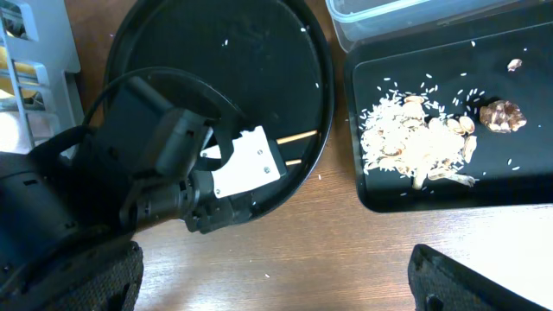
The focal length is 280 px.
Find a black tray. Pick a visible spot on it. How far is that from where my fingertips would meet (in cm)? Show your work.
Where the fingertips would meet: at (273, 257), depth: about 9.5 cm
Black tray: at (436, 53), depth: about 31.7 cm
Ahead = object depth - fingertip depth = 31.7 - 9.5 = 22.2 cm
Right of the fingertips: about 18.5 cm
Down from the fingertips: about -15.1 cm
Straight-line distance = sqrt(ahead^2 + right^2 + down^2) = sqrt(22.2^2 + 18.5^2 + (-15.1)^2) = 32.6 cm
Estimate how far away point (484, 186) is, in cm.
31.0
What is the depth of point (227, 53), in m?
0.393
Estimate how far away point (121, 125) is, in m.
0.179
